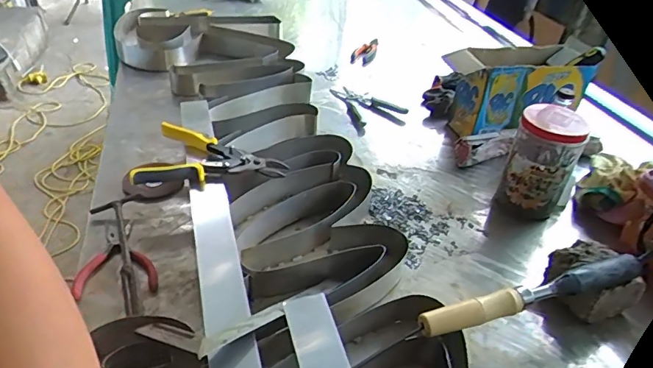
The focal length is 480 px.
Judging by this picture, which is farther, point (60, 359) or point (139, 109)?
point (139, 109)

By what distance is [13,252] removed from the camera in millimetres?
245

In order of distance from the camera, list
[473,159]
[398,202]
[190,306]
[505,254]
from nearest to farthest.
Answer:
[190,306] < [505,254] < [398,202] < [473,159]

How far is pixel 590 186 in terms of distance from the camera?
869 millimetres

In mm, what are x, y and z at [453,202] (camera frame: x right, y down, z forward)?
(224, 32, 846)

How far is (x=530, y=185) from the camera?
791 millimetres

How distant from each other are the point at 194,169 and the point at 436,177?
450 mm

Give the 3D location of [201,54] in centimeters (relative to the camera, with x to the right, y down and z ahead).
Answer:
(-32.1, -33.3, 123.5)

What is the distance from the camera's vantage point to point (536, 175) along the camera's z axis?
30.68 inches

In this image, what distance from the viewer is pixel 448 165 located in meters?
0.982

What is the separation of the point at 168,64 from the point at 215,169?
0.544 metres

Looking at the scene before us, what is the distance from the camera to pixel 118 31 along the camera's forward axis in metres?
1.233

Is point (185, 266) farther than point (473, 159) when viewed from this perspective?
No

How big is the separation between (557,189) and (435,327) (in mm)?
391

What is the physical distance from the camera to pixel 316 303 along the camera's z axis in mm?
561

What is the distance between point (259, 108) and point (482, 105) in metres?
0.453

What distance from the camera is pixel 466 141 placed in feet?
3.131

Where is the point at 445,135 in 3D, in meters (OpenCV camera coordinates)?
(0.268, -0.110, 1.080)

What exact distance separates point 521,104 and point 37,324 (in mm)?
969

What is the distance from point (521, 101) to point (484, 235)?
37.3 centimetres

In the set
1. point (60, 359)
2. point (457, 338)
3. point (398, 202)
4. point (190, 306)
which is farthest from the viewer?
point (398, 202)

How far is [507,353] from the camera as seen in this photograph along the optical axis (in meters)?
0.599

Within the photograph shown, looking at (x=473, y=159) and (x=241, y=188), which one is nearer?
(x=241, y=188)
